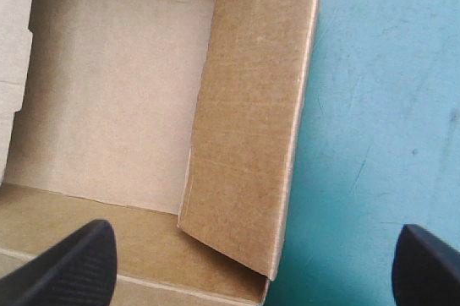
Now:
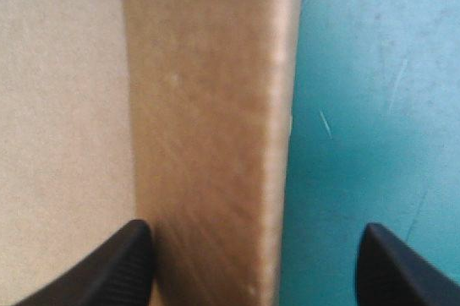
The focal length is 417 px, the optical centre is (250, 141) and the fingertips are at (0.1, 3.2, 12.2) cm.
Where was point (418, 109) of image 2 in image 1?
[366, 100]
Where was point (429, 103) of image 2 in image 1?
[371, 98]
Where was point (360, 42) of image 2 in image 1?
[340, 67]
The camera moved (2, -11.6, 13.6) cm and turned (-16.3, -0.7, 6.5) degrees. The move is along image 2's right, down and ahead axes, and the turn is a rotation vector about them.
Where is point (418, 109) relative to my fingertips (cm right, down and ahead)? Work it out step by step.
In image 1: (366, 100)
Lens distortion: small
Corrected for the turn = (366, 100) rotated by (16.3, 0.7, -6.5) degrees = (368, -42)
Disparity in y = -42 - 109 = -151 px
Pixels from centre = -42 - 141 = -183 px
Depth = (focal length * move down - pixels from centre * move ahead) / disparity = (417 * (-11.6) - (-183) * 13.6) / (-151) = (-4837.2 - (-2488.8)) / (-151) = -2348.4 / (-151) = 15.6 cm
Right of the camera = (x - centre x) * depth / focal length = (418 - 250) * 15.6 / 417 = 6.3 cm
Down from the camera = (y - centre y) * depth / focal length = (109 - 141) * 15.6 / 417 = -1.2 cm
From the fingertips = (right, down, depth) - fingertips = (6.3, -1.2, 15.6) - (0.1, 3.2, 12.2) = (6.2, -4.4, 3.4) cm
Is that point where the fingertips would close? no
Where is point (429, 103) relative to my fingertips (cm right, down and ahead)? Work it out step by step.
In image 1: (371, 98)
Lens distortion: small
Corrected for the turn = (371, 98) rotated by (16.3, 0.7, -6.5) degrees = (373, -45)
Disparity in y = -45 - 103 = -148 px
Pixels from centre = -45 - 141 = -186 px
Depth = (focal length * move down - pixels from centre * move ahead) / disparity = (417 * (-11.6) - (-186) * 13.6) / (-148) = (-4837.2 - (-2529.6)) / (-148) = -2307.6 / (-148) = 15.6 cm
Right of the camera = (x - centre x) * depth / focal length = (429 - 250) * 15.6 / 417 = 6.7 cm
Down from the camera = (y - centre y) * depth / focal length = (103 - 141) * 15.6 / 417 = -1.4 cm
From the fingertips = (right, down, depth) - fingertips = (6.7, -1.4, 15.6) - (0.1, 3.2, 12.2) = (6.6, -4.6, 3.4) cm
Is that point where the fingertips would close? no
